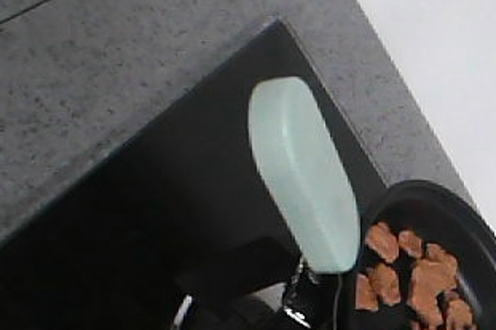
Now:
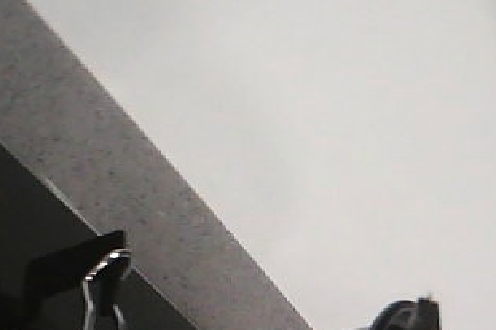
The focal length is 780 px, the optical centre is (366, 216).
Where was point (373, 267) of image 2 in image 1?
out of view
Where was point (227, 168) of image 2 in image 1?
out of view
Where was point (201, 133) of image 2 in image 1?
out of view
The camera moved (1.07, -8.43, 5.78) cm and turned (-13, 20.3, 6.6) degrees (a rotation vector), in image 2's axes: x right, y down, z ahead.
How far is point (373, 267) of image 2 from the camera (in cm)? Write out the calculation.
Match in image 1: out of view, so can't triangulate
Estimated depth ≈ 58.7 cm
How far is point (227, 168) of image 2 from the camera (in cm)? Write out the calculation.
Match in image 1: out of view, so can't triangulate
Estimated depth ≈ 51.4 cm
